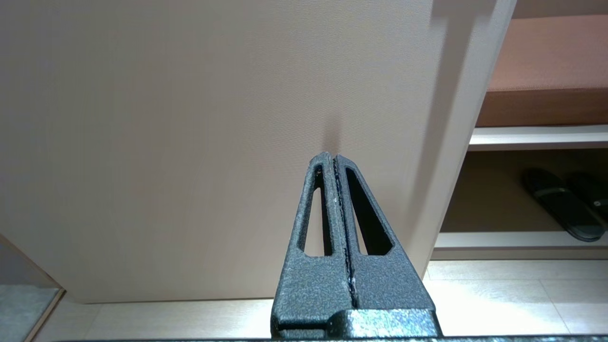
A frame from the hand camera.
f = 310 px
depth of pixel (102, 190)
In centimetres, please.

about 58 centimetres

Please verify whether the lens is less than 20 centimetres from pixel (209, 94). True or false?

false

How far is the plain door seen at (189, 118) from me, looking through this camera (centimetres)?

about 48 centimetres

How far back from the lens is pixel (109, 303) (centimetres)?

about 87 centimetres

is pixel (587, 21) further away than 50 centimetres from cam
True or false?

true

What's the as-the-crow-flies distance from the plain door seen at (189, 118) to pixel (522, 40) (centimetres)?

about 82 centimetres

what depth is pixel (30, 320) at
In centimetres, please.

about 85 centimetres

